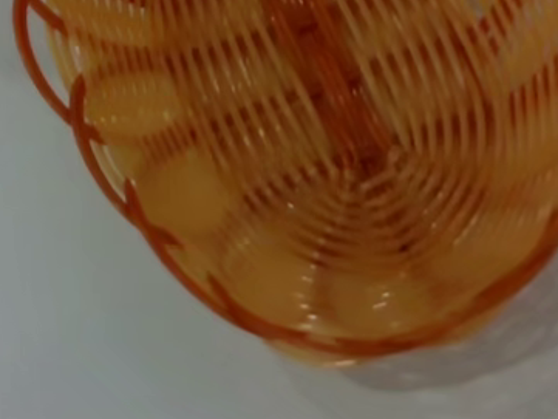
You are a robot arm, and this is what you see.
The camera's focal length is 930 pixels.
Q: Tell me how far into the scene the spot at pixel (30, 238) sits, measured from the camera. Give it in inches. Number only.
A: 11.0
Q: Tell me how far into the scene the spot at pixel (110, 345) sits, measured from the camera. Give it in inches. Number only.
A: 10.4
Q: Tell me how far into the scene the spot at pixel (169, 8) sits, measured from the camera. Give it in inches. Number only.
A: 10.7
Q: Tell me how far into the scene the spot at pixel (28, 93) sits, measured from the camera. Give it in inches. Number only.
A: 11.8
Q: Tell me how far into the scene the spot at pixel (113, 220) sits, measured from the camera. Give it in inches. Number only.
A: 10.9
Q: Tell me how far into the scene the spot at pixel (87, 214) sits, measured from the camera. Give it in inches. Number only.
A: 11.0
